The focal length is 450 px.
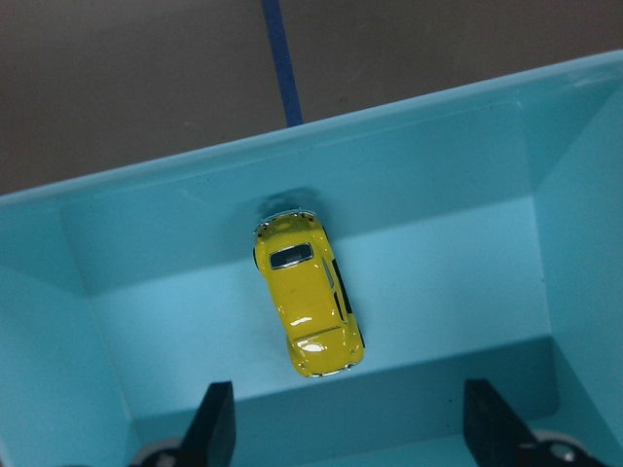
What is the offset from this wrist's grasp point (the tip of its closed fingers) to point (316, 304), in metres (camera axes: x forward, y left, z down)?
(0.107, 0.011, -0.016)

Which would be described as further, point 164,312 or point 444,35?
point 164,312

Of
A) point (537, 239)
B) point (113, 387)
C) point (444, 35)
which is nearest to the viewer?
point (444, 35)

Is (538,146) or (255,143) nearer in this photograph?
(255,143)

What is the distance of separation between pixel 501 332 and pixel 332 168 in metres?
0.157

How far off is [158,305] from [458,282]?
200mm

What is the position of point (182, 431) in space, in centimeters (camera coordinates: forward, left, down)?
(32.1, 9.6, 14.4)

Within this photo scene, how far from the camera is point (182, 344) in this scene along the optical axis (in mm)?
308

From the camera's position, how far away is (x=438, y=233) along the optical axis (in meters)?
0.289

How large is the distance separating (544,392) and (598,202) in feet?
0.491

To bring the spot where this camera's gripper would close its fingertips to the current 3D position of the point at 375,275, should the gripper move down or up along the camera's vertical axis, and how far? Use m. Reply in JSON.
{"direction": "up", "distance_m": 0.030}

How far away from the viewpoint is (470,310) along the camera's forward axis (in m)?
0.298

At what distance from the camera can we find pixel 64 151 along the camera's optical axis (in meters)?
0.287

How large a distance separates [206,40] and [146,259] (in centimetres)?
14.4

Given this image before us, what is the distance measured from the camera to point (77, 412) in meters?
0.276

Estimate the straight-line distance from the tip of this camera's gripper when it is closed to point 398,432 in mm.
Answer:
183

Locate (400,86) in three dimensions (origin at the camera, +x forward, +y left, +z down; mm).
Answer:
(274, -51, -88)

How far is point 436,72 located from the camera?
0.890 feet

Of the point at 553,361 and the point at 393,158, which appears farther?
the point at 553,361

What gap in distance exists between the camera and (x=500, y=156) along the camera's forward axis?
0.278 metres

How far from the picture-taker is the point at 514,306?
298 millimetres

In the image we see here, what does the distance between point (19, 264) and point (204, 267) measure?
0.105 meters

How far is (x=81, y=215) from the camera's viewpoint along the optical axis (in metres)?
0.292

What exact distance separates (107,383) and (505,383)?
0.272 metres

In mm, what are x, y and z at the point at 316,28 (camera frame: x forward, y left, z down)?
(269, 0, -121)

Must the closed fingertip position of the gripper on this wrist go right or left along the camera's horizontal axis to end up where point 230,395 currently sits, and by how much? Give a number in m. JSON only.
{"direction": "left", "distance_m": 0.036}

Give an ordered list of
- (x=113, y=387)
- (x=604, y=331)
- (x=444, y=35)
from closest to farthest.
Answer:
1. (x=604, y=331)
2. (x=444, y=35)
3. (x=113, y=387)
